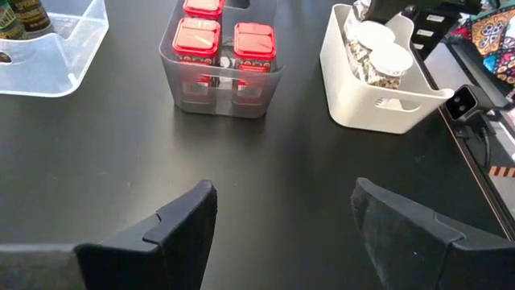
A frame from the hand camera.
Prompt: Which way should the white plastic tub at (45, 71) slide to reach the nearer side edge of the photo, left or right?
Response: Left

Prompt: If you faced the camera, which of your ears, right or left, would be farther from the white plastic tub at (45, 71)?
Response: Left

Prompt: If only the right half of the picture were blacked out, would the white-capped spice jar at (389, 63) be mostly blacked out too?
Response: Yes

